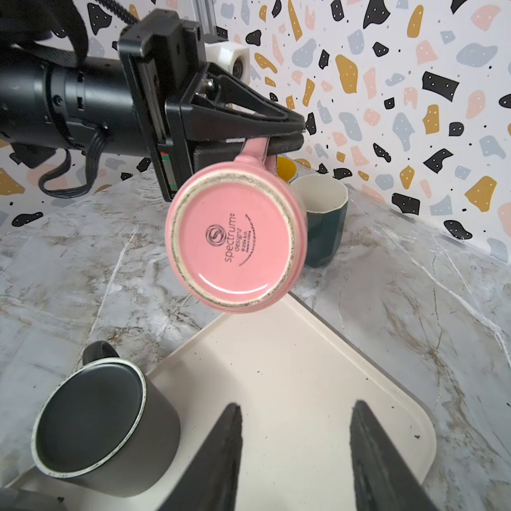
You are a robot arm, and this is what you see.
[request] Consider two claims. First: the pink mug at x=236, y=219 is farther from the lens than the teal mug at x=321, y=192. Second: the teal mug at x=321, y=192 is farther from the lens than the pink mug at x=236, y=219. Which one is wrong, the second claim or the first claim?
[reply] The first claim.
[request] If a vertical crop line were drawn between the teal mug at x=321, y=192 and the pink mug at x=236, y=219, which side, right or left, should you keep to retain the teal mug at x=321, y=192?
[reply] Right.
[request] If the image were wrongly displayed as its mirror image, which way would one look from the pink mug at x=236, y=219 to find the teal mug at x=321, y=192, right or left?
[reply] Left.
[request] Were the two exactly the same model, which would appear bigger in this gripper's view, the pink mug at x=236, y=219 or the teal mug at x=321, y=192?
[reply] The pink mug.
